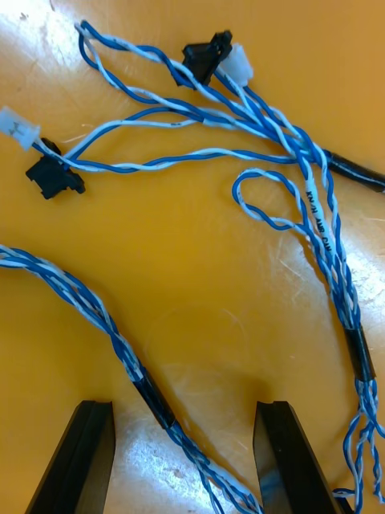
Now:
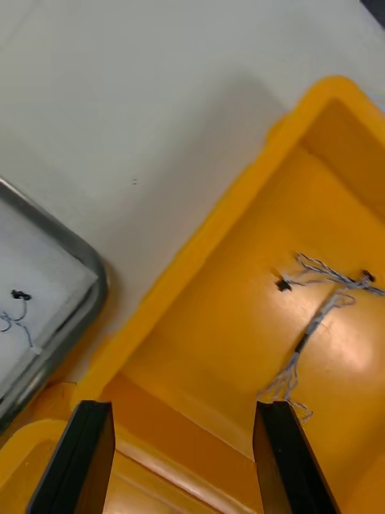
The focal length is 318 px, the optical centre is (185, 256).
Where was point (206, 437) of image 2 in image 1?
out of view
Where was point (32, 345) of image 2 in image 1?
out of view
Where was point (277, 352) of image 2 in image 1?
[73, 390]
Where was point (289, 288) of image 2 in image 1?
[79, 186]
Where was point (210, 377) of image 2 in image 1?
out of view
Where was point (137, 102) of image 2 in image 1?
out of view
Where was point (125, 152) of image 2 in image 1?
out of view
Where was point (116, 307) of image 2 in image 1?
out of view
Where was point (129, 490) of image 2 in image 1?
out of view
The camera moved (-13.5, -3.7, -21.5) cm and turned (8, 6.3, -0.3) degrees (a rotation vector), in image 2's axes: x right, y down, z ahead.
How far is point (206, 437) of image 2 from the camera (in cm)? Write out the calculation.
Same point in image 1: out of view, so can't triangulate
Estimated depth ~ 29.0 cm
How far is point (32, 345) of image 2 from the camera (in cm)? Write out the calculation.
Same point in image 1: out of view, so can't triangulate
Estimated depth ~ 26.1 cm
